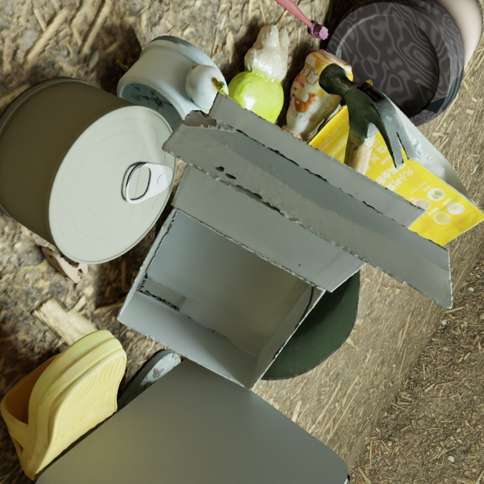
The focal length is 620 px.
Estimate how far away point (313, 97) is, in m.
0.725
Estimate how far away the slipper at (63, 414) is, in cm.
56.7
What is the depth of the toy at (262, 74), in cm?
65.8
